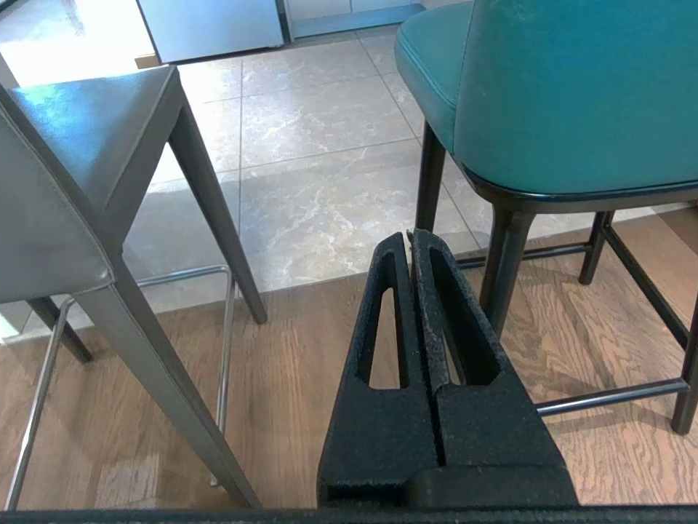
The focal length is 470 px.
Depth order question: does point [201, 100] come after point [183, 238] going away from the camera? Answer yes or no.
yes
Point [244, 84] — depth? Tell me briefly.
Estimated at 2.1 m.
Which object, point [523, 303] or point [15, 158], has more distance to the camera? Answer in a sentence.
Point [523, 303] lies farther out.
